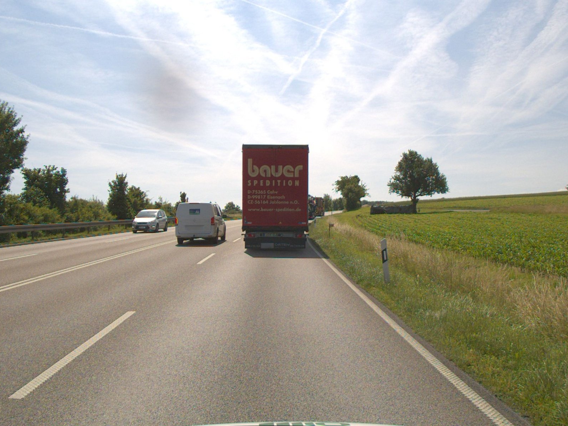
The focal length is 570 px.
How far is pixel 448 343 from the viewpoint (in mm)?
6827

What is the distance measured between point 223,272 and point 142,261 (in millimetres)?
4371

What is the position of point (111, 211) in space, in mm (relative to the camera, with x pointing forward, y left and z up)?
(53373, 16145, 154)

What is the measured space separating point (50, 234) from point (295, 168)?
20.7m

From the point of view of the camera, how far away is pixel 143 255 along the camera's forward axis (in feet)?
66.0

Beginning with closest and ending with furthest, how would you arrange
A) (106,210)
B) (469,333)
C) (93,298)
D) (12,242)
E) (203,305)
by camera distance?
(469,333), (203,305), (93,298), (12,242), (106,210)

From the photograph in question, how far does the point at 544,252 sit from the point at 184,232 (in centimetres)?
1490

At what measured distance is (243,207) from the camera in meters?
21.6

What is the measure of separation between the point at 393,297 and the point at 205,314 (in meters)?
3.53

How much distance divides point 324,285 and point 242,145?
1045 cm

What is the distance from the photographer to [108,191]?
52465 mm

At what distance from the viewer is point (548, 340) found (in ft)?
22.3

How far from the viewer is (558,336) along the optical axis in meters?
7.44

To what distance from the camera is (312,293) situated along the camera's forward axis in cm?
1084

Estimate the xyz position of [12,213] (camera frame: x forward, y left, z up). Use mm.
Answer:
(33409, 15956, -54)

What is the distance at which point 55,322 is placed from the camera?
26.0 ft

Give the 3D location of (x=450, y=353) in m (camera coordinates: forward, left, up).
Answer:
(6.33, -1.82, -1.47)

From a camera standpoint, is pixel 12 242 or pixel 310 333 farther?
pixel 12 242

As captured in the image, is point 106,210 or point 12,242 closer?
point 12,242

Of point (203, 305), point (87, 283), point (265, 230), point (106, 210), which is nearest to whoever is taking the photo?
point (203, 305)

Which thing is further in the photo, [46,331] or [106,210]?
[106,210]

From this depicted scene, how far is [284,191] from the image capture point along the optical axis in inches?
849

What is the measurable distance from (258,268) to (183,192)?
6332 centimetres
